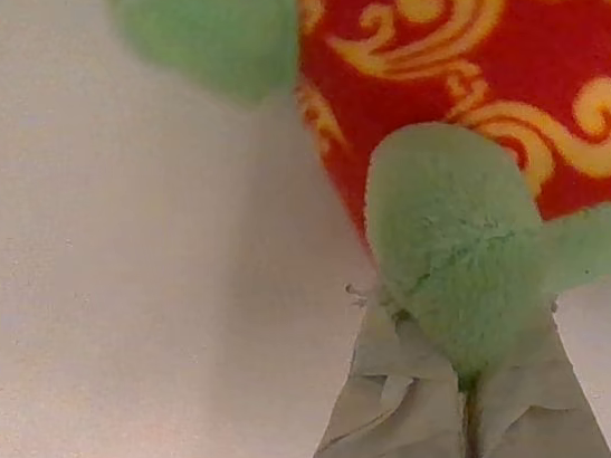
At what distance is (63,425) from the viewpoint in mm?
204

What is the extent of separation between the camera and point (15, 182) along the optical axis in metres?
0.21

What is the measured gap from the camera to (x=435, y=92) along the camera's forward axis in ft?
0.49

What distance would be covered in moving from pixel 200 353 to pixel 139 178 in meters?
0.05

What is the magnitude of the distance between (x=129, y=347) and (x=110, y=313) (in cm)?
1.1

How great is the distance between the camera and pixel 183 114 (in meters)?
0.22

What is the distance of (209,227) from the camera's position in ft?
0.70

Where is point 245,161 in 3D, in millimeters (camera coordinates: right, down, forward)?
(-17, -19, 215)

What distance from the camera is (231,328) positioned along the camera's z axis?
8.21 inches

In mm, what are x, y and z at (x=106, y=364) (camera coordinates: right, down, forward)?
(-55, 38, 207)

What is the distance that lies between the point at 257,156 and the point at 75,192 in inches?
2.04

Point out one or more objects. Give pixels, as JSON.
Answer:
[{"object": "frog", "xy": [458, 238]}]

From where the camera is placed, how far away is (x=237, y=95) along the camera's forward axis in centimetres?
21.6

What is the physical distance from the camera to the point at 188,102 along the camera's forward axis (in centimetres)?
21.6

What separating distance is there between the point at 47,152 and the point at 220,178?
0.05 m
